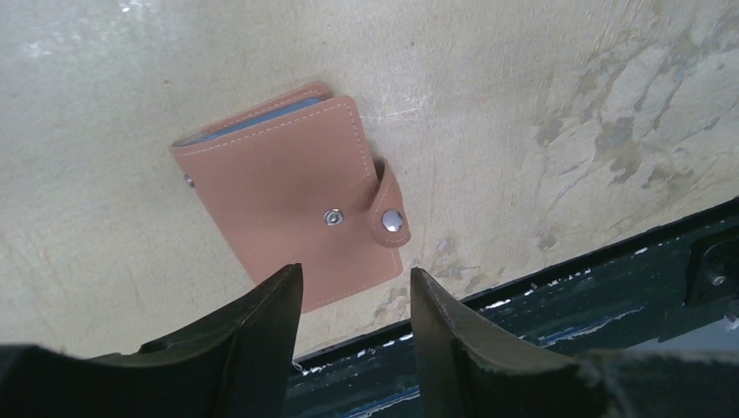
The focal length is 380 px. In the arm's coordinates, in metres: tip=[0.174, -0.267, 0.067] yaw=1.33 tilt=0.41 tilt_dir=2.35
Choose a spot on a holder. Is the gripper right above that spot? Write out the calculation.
Holder: at (288, 205)
Spot straight below the gripper: (340, 226)
Offset right in the picture ≈ -0.024 m
Offset up in the picture ≈ 0.013 m
Picture right, in the arm's axes = (cos(yaw), sin(yaw)) = (cos(1.33), sin(1.33)) = (0.238, 0.971)
Picture up, in the arm's axes = (-sin(yaw), cos(yaw)) = (-0.971, 0.238)
Move = offset right × picture right + offset up × picture up = -0.024 × (0.238, 0.971) + 0.013 × (-0.971, 0.238) = (-0.018, -0.020) m
Goal = tip + move = (0.174, -0.267) + (-0.018, -0.020) = (0.156, -0.287) m
Distance to move = √((-0.018)² + (-0.020)²) = 0.027 m
Lined up (within 0.02 m)? 0.027 ≥ 0.02, so no
